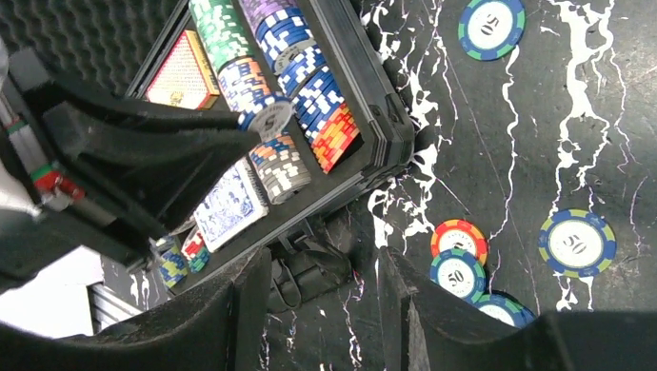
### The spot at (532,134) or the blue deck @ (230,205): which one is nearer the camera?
The spot at (532,134)

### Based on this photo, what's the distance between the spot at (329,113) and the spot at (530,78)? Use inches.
4.7 in

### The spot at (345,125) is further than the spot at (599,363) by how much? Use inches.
9.0 in

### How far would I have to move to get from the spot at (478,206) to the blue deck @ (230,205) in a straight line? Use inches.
7.7 in

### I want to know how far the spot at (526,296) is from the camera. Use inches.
9.9 in

